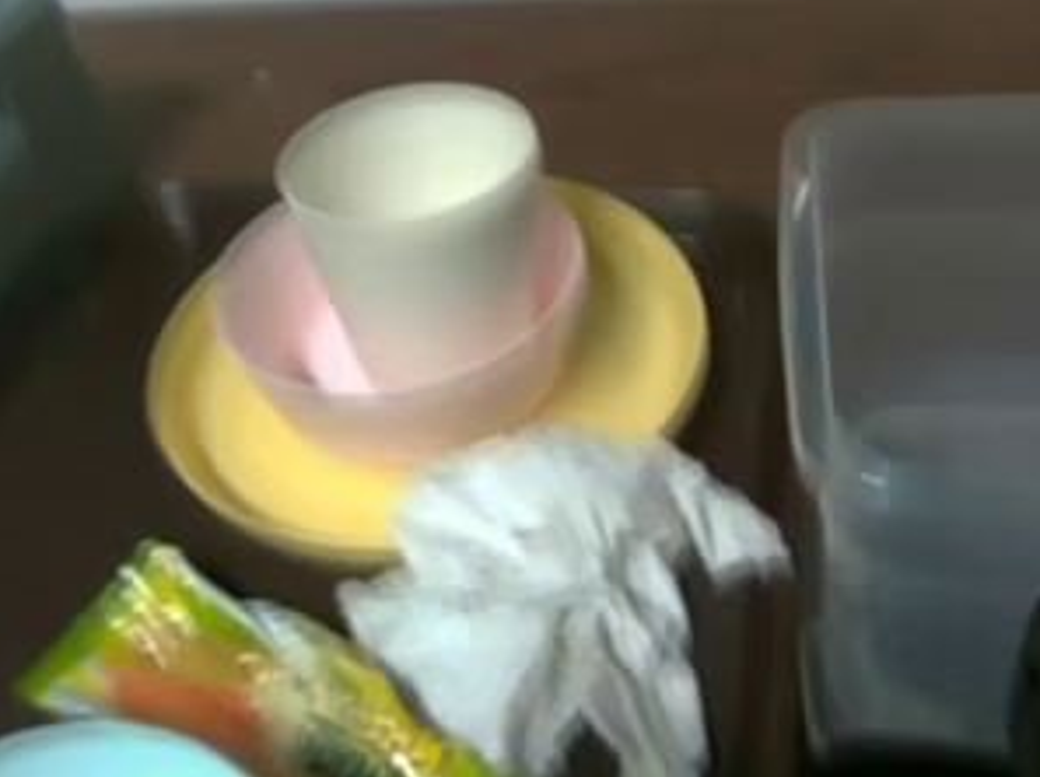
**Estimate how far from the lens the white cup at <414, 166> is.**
roughly 14.1 in

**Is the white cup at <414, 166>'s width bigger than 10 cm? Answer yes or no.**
no

